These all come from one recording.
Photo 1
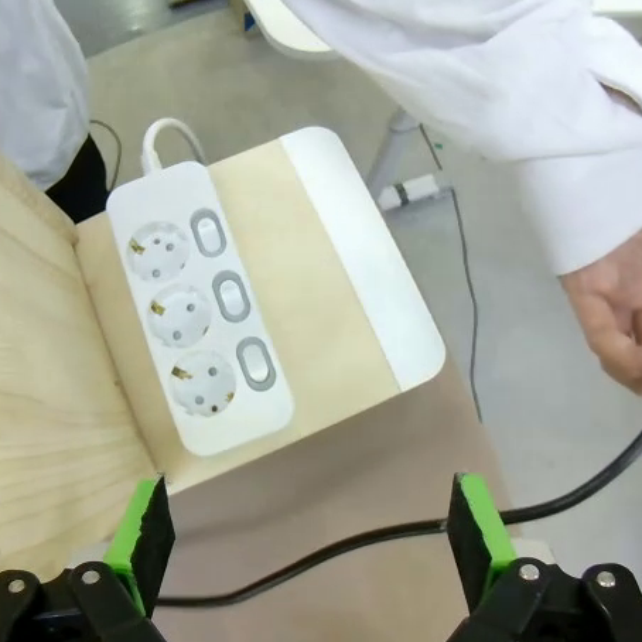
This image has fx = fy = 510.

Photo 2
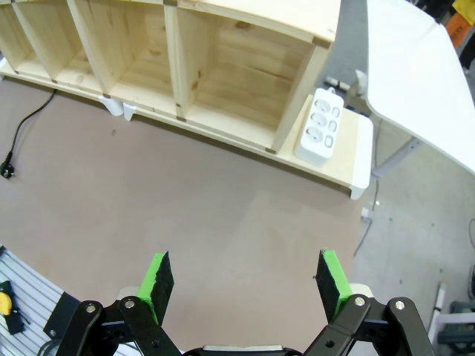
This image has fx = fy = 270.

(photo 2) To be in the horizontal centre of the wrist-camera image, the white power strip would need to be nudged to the left.
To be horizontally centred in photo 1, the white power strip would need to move right.
